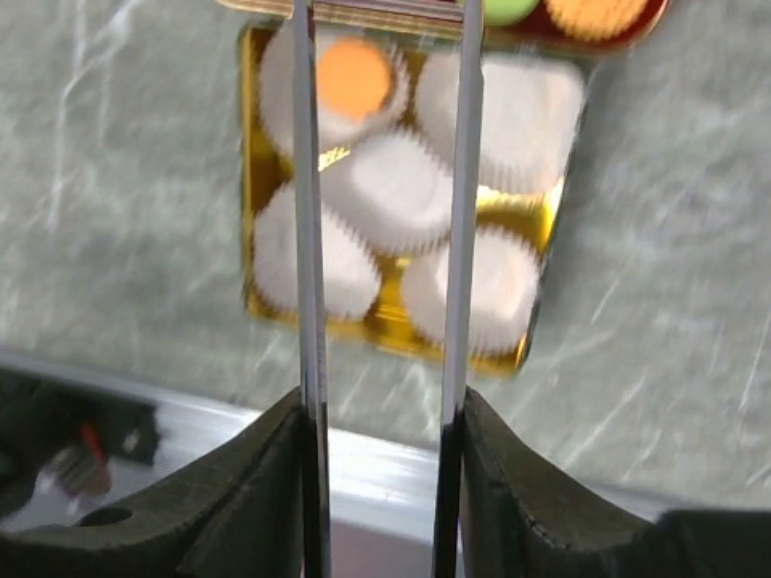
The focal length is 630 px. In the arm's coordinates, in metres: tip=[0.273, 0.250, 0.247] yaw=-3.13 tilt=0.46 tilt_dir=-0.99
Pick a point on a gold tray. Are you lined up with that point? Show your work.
Gold tray: pixel (529, 215)
Where the gripper would land: (509, 168)
Offset right in the picture ≈ 0.013 m
Offset up in the picture ≈ -0.022 m
Picture right, in the arm's axes = (cos(yaw), sin(yaw)) = (cos(-3.13), sin(-3.13)) = (-1.000, -0.012)
Picture up, in the arm's axes = (-sin(yaw), cos(yaw)) = (0.012, -1.000)
Move = offset right * picture right + offset up * picture up = 0.013 * (-1.000, -0.012) + (-0.022) * (0.012, -1.000) = (-0.013, 0.022) m
Goal = tip + move = (0.273, 0.250) + (-0.013, 0.022) = (0.260, 0.272) m
Length of the move = sqrt((-0.013)^2 + 0.022^2) = 0.026 m
Lined up (within 0.02 m)? 0.026 >= 0.02, so no
